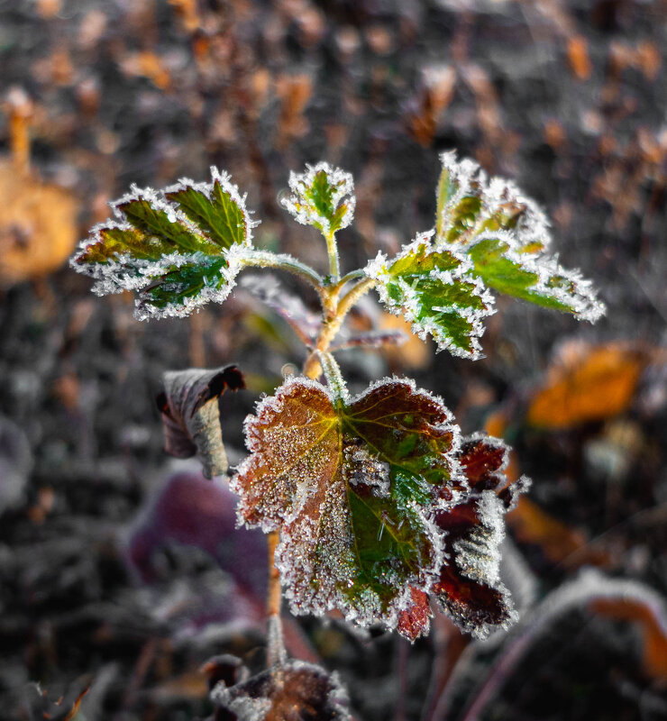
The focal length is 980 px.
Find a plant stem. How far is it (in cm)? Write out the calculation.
Location: (310, 369)
Endpoints: (267, 661), (335, 287)
Size in the image = √((335 − 267)² + (661 − 287)²) = 380 px
Actual size ≈ 8.2 cm
Distance from the camera = focal length × actual size / size in the image = 980 × 8.2 / 380 = 21.1 cm
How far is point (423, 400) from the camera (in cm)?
18.9
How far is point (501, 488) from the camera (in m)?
0.20
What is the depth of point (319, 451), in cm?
19.2
